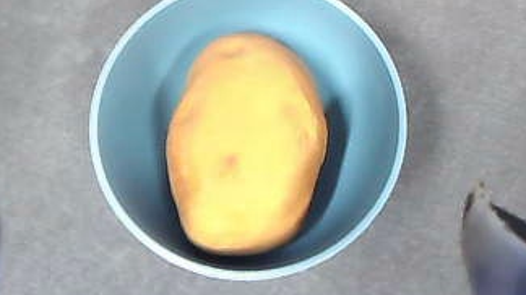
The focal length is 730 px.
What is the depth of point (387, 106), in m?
0.287
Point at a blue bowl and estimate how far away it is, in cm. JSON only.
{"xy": [125, 156], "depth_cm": 29.5}
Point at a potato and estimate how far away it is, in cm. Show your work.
Pixel: (247, 141)
Edge pixels: (213, 251), (277, 40)
Size in pixels = √((277 − 213)² + (251 − 40)²) = 220 px
True size ≈ 8.8 cm
Distance = focal length × true size / size in pixels = 730 × 8.8 / 220 = 29.2 cm
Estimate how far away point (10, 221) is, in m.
0.328
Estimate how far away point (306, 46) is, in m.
0.323
